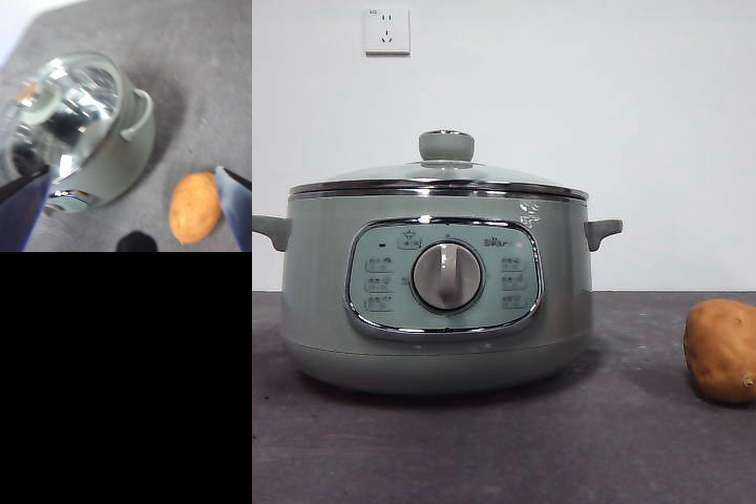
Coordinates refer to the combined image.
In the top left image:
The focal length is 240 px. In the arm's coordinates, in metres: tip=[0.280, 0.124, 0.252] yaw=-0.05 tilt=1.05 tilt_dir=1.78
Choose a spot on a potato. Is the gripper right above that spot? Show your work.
Potato: at (195, 207)
Where the gripper would land: (198, 236)
Gap right in the picture ≈ 0.004 m
Gap up in the picture ≈ 0.027 m
Picture right, in the arm's axes = (cos(yaw), sin(yaw)) = (cos(-0.05), sin(-0.05)) = (0.999, -0.050)
Picture up, in the arm's axes = (-sin(yaw), cos(yaw)) = (0.050, 0.999)
Move = gap right × picture right + gap up × picture up = 0.004 × (0.999, -0.050) + 0.027 × (0.050, 0.999) = (0.005, 0.027) m
Goal = tip + move = (0.280, 0.124) + (0.005, 0.027) = (0.285, 0.151) m
Distance to move = √(0.005² + 0.027²) = 0.027 m
Lined up (within 0.02 m)? 0.027 ≥ 0.02, so no
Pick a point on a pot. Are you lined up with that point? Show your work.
Pot: at (108, 168)
Where the gripper would land: (198, 236)
Gap right in the picture ≈ -0.096 m
Gap up in the picture ≈ 0.079 m
Picture right, in the arm's axes = (cos(yaw), sin(yaw)) = (cos(-0.05), sin(-0.05)) = (0.999, -0.050)
Picture up, in the arm's axes = (-sin(yaw), cos(yaw)) = (0.050, 0.999)
Move = gap right × picture right + gap up × picture up = -0.096 × (0.999, -0.050) + 0.079 × (0.050, 0.999) = (-0.092, 0.084) m
Goal = tip + move = (0.280, 0.124) + (-0.092, 0.084) = (0.188, 0.208) m
Distance to move = √((-0.092)² + 0.084²) = 0.125 m
Lined up (within 0.02 m)? 0.125 ≥ 0.02, so no
